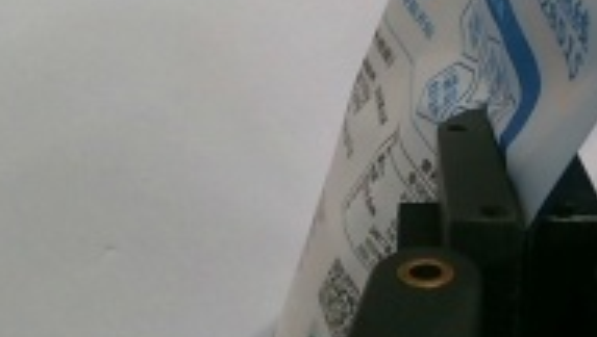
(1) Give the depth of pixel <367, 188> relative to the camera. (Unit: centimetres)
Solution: 16.2cm
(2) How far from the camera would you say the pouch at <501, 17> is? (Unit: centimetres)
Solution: 10.4cm
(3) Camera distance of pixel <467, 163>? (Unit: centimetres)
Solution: 9.2cm
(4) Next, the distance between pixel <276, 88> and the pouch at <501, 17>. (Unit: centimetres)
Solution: 17.4cm
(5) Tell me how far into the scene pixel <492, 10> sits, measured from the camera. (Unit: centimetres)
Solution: 10.8cm
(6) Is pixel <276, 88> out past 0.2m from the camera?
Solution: Yes
